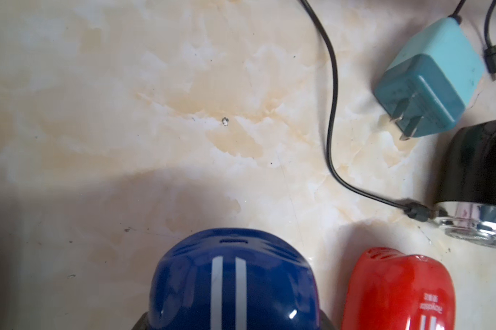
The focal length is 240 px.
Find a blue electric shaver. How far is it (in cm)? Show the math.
Location: (231, 284)
Opposite edges: (147, 322), (320, 322)
Span in the image = 320 - 147 = 173 px
Physical span ≈ 5.2 cm
Depth = focal length · physical span / span in the image = 240 · 5.2 / 173 = 7.2 cm
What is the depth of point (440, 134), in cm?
16.0
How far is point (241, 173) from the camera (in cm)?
12.2
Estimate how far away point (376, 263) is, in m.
0.12
